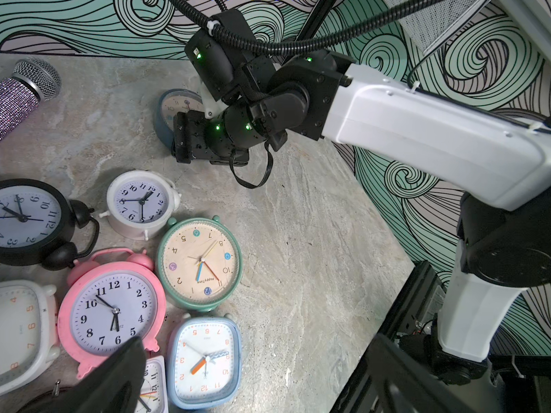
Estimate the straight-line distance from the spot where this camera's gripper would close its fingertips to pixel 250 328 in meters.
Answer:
0.29

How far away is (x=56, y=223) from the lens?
0.827 ft

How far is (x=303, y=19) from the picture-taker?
69.6 cm

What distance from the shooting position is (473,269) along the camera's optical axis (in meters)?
0.26

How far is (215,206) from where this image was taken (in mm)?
413

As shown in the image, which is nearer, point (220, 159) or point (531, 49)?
point (220, 159)

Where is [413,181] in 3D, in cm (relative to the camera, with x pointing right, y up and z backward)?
(38.0, 6.3, -67.7)

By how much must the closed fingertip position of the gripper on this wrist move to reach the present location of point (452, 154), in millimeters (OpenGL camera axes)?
(158, 94, -118)

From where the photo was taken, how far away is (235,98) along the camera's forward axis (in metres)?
0.27

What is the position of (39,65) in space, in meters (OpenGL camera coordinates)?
(-0.331, 0.185, -0.301)

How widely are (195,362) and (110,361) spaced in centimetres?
25.1

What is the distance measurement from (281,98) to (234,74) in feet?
0.22

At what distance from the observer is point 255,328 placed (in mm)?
361

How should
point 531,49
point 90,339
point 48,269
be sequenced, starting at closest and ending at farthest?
point 90,339, point 48,269, point 531,49

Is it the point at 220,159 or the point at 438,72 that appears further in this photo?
the point at 438,72

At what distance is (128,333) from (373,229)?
1.902 feet

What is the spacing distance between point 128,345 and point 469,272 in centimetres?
32.9

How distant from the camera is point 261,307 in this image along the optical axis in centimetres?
38.0

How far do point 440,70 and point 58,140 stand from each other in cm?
77.3

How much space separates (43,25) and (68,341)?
45.8cm

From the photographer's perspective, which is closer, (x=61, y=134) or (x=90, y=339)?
(x=90, y=339)

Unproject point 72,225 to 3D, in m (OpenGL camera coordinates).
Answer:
(-0.254, -0.022, -0.269)

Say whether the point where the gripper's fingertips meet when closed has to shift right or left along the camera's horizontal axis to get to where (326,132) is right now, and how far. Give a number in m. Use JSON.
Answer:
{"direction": "right", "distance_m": 0.057}

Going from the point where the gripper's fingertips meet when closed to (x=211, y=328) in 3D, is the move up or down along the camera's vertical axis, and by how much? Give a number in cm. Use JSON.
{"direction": "down", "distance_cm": 10.0}

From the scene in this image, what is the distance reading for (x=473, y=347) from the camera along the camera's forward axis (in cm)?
33.9

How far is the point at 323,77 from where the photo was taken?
20.8cm

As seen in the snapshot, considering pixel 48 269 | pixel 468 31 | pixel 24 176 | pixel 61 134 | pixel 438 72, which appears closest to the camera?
pixel 48 269
